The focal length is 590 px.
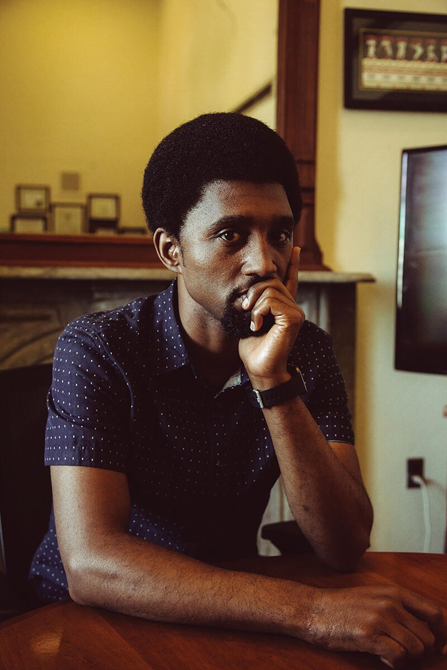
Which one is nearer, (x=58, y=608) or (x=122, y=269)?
(x=58, y=608)

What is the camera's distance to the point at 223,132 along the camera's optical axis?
41.4 inches

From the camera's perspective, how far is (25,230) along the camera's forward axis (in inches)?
134

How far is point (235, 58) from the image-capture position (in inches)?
110

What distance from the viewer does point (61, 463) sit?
2.93 ft

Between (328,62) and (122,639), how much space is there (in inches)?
81.8

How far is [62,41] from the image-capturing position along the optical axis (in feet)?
12.5

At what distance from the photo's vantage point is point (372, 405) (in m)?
2.28

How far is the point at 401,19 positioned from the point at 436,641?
215 centimetres

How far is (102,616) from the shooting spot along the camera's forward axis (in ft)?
2.42

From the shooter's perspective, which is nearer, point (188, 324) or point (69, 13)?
point (188, 324)

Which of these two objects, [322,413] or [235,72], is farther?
[235,72]

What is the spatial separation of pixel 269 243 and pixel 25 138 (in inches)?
123

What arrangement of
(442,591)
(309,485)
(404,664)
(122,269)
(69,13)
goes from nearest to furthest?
(404,664), (442,591), (309,485), (122,269), (69,13)

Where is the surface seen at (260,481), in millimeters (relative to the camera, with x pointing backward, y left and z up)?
(-1123, -70, -279)

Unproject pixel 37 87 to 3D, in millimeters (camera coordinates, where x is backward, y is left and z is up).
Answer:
(-3729, 1181, 1571)

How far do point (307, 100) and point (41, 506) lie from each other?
1696mm

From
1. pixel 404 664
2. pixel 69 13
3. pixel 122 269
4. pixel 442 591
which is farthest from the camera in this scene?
pixel 69 13

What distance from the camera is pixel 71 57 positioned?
388cm

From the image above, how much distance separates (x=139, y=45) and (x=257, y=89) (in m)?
1.87

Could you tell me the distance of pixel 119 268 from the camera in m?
2.13

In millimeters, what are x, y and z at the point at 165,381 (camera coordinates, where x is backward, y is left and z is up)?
(-1075, 107, -84)

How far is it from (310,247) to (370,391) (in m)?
0.61
